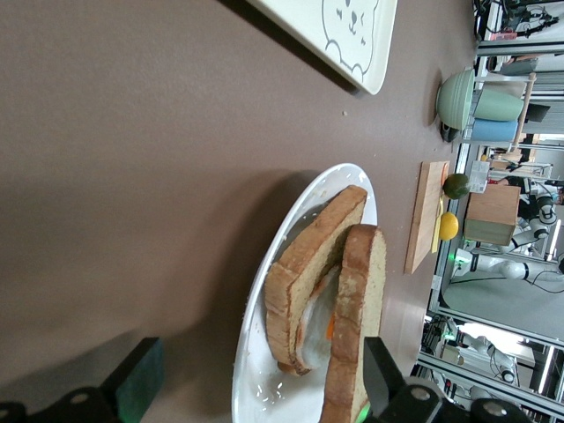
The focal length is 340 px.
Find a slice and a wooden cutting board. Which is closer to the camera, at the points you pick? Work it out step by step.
Slice: pixel (293, 278), depth ≈ 19.1 cm
Wooden cutting board: pixel (426, 213), depth ≈ 74.2 cm
Comparison: 19.1 < 74.2
Answer: slice
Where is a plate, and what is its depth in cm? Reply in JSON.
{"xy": [267, 394], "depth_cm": 23.9}
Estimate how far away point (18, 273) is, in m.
0.110
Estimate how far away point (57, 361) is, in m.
0.126
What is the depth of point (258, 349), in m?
0.221
